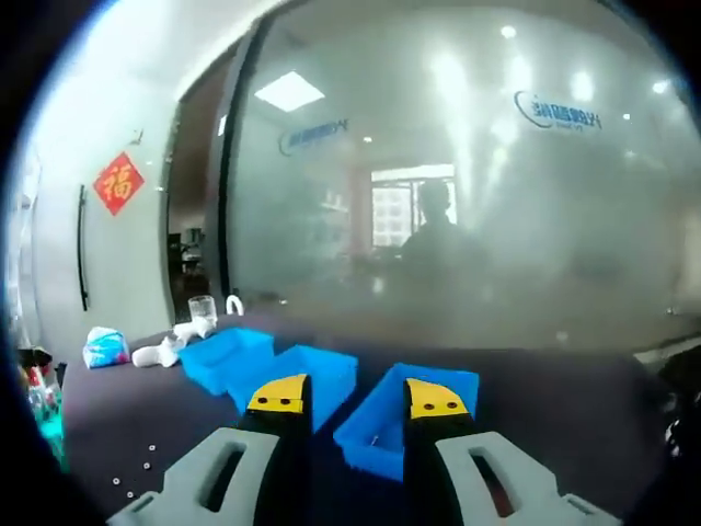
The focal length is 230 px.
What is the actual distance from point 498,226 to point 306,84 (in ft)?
2.121

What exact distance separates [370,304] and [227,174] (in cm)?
73.1

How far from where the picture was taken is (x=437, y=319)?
474mm

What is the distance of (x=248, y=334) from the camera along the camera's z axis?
421 mm

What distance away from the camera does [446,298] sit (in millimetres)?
459

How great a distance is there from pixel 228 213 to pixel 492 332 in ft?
3.033

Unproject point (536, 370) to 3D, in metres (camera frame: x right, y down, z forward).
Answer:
(0.300, 0.173, 0.289)

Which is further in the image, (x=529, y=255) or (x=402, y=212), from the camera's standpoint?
(x=402, y=212)

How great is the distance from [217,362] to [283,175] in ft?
1.687

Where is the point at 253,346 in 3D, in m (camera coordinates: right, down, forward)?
(-0.192, 0.135, 0.364)

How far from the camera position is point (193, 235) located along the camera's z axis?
1.111 meters

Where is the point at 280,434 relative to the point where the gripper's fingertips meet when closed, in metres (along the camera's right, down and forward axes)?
(-0.037, -0.004, -0.071)

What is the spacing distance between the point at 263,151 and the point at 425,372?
74.6 cm

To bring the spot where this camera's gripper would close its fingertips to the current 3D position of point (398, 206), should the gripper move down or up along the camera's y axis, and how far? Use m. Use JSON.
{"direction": "up", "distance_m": 0.189}

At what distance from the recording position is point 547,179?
31.8 centimetres

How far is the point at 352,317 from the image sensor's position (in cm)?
57.2

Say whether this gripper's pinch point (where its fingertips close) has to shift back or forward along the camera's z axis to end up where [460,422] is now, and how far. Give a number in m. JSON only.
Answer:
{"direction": "back", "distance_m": 0.064}

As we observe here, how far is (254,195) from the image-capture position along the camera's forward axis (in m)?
0.677

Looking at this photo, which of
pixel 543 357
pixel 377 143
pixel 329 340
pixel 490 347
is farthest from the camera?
pixel 329 340

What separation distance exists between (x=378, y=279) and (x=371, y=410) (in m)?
0.327

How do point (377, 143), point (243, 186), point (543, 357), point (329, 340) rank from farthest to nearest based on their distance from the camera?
point (243, 186) → point (329, 340) → point (377, 143) → point (543, 357)

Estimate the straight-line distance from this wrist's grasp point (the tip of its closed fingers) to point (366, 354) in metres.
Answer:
0.341

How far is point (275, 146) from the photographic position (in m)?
0.603

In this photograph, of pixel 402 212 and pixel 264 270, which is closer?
pixel 402 212

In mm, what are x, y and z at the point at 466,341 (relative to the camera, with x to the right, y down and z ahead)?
(224, 153, 449)

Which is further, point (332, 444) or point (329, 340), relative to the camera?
point (329, 340)

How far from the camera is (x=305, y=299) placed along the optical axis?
2.089 feet
